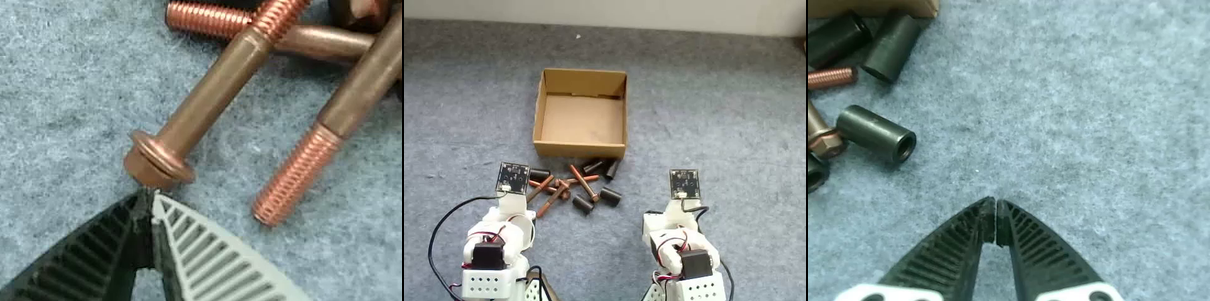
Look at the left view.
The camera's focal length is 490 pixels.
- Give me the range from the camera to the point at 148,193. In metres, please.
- 0.130 metres
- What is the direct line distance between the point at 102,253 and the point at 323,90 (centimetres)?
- 7.4 centimetres
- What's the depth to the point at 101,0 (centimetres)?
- 14.1 centimetres
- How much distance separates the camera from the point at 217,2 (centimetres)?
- 14.0 centimetres
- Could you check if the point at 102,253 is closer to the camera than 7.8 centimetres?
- Nope
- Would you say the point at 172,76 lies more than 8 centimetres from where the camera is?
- Yep
